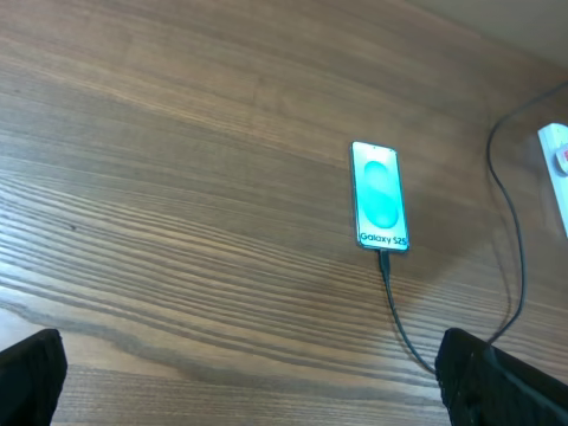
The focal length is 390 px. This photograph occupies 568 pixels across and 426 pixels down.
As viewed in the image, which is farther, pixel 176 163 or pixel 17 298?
pixel 176 163

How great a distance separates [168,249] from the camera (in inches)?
14.82

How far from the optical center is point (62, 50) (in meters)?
0.410

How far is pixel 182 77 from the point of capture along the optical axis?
0.457 m

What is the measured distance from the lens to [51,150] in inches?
14.40

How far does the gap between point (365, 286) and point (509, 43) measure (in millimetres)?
622

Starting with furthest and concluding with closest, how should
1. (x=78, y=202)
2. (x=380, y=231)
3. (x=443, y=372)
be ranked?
(x=380, y=231) > (x=78, y=202) > (x=443, y=372)

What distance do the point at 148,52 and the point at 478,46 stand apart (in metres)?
0.596

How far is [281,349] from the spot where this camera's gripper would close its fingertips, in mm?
307

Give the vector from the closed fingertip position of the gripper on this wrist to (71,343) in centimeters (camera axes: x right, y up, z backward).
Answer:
(-17.4, -7.9, -22.0)

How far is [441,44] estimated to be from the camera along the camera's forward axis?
68.3 cm

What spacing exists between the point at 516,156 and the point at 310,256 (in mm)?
426

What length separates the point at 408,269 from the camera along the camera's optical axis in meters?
0.480

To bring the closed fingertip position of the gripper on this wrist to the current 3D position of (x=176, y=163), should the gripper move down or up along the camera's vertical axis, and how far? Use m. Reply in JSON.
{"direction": "up", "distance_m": 0.088}

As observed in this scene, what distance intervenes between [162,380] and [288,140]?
304mm

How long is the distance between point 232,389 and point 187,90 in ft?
1.097

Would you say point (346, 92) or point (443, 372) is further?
point (346, 92)

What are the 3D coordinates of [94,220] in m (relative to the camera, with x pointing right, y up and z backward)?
(-0.185, -0.007, -0.358)

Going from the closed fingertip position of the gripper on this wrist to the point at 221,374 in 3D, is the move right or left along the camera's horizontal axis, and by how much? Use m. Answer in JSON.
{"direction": "left", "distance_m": 0.050}

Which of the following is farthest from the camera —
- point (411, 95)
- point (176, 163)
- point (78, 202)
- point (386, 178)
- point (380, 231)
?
point (411, 95)

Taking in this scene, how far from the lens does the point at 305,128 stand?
50.0 cm

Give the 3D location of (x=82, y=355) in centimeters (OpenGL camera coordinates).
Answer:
(-17.3, -12.2, -31.5)

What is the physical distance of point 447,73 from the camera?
25.97 inches

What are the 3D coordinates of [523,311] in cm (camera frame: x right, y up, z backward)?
(31.4, -13.0, -52.6)

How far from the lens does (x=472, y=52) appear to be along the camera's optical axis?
71.0cm

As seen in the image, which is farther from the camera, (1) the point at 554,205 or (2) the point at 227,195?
(1) the point at 554,205

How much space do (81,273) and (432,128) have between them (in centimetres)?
51.4
